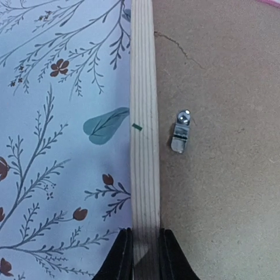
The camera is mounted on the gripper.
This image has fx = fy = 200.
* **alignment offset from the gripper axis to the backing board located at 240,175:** 2 inches right, then 1 inch up
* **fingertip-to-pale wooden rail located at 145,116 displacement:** 0 inches left, then 2 inches up, then 1 inch forward
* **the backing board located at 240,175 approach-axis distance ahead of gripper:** 1 inch
